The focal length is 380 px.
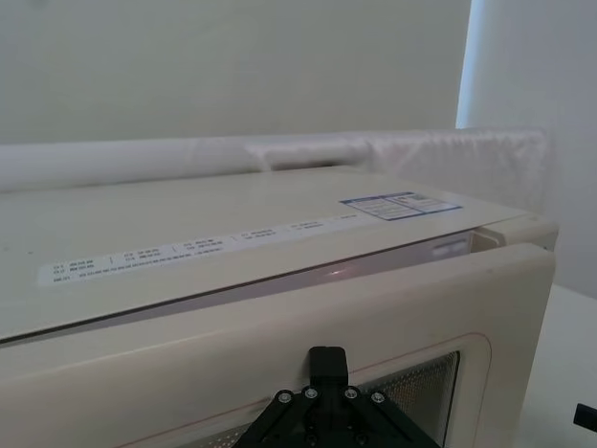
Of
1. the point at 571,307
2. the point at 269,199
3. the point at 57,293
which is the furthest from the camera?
the point at 571,307

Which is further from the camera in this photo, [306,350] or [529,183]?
[529,183]

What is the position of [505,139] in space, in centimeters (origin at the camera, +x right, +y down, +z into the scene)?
(42.1, -17.3, 75.9)

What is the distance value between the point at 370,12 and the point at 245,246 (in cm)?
59.6

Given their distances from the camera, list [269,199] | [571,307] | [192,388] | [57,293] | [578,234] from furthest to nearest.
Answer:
[578,234] → [571,307] → [269,199] → [57,293] → [192,388]

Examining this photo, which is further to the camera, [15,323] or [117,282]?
[117,282]

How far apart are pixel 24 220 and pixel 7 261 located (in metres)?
0.082

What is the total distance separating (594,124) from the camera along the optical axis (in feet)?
2.495

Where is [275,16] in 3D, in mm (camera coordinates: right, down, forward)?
(-35, -309, 561)

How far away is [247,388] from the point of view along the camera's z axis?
0.164 metres

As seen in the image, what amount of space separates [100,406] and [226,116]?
1.550 ft

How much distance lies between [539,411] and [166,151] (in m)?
0.527

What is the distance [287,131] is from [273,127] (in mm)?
28

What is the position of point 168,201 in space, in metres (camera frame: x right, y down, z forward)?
(-0.112, -0.020, 0.330)

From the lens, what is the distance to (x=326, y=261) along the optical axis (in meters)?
0.216

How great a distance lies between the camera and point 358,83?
0.686m

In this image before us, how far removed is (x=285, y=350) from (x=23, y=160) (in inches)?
13.13

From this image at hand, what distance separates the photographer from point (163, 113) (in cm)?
50.8

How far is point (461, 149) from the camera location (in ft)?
2.261

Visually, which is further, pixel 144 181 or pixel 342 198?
pixel 144 181

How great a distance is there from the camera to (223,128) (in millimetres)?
561

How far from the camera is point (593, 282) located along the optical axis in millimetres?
818

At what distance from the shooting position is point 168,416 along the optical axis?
155 mm
